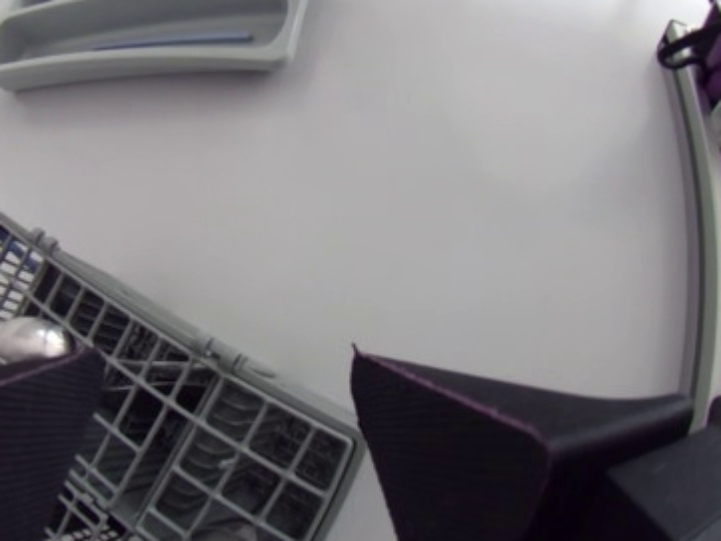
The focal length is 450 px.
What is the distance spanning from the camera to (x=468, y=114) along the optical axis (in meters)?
0.30

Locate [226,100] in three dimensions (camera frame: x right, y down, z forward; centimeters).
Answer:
(-9.8, -13.0, 31.7)

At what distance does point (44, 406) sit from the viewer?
66mm

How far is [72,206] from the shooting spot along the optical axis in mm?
305

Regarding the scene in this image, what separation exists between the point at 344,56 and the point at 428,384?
0.30 meters

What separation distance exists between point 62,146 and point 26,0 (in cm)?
23.3

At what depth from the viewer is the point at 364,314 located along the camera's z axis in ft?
0.87

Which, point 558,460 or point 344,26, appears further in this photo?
point 344,26

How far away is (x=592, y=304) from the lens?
0.26 meters

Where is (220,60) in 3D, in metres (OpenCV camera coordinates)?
(-0.093, -0.150, 0.286)

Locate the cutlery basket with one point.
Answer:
(182,428)

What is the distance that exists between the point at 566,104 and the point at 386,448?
0.957 ft

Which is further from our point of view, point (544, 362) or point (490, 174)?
point (490, 174)

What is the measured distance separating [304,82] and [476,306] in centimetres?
19.9

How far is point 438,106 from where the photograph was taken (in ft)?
0.98

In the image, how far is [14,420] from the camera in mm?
56

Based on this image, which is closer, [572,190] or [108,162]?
[572,190]

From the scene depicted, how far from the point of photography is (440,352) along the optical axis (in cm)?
25.6
